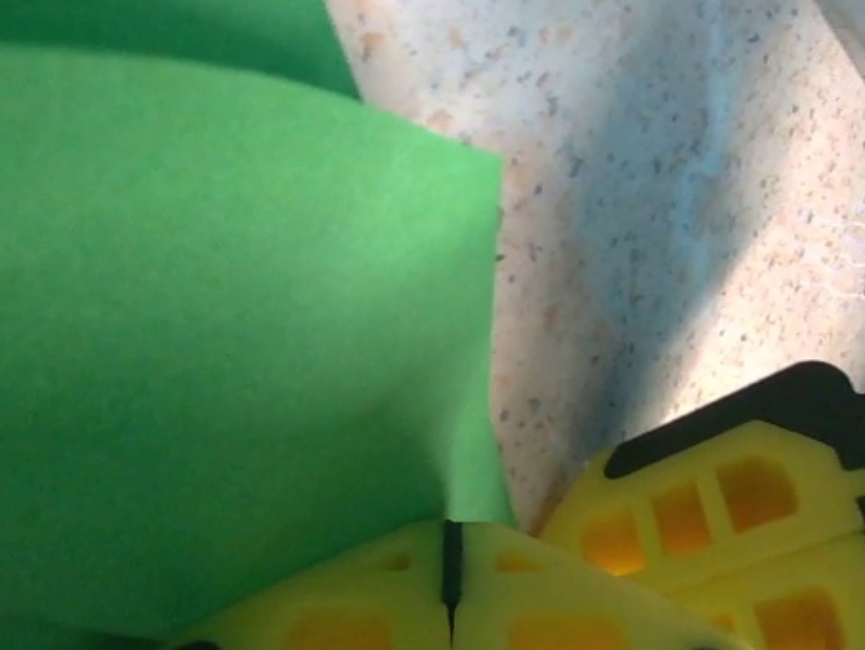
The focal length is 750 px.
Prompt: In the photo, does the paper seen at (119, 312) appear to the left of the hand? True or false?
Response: True

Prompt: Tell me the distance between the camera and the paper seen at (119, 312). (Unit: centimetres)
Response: In camera coordinates, the paper seen at (119, 312) has a depth of 5.4 centimeters.

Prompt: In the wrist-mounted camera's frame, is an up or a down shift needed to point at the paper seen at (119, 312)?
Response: To point straight at the paper seen at (119, 312), the robot's hand shifts in its camera picture up.

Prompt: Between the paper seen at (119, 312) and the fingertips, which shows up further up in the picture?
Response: In the picture, the paper seen at (119, 312) appears further up.

